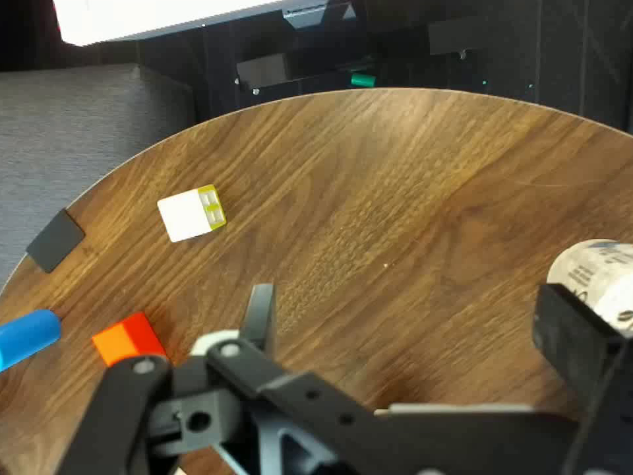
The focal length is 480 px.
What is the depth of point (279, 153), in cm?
33.6
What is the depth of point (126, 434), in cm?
8.7
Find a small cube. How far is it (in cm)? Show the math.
Pixel: (188, 215)
Opposite edges: (163, 222), (220, 204)
Span in the image = sqrt((220 - 163)^2 + (222 - 204)^2) = 60 px
True span ≈ 4.0 cm
Distance from the camera = focal length * true span / span in the image = 480 * 4.0 / 60 = 32.0 cm
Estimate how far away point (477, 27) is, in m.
1.188
